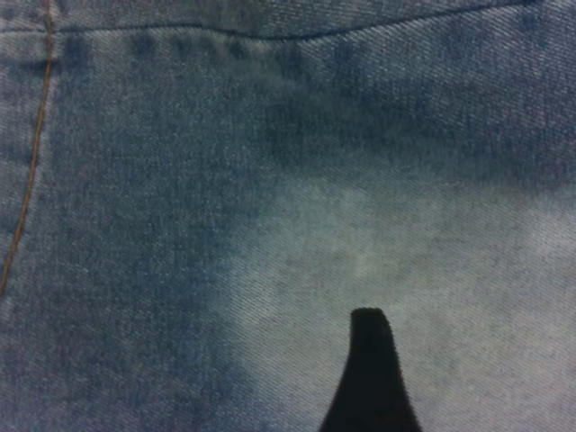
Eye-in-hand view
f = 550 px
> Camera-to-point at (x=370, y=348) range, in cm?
About 11 centimetres from the camera.
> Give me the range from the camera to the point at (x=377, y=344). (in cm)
It's roughly 11 centimetres from the lens.
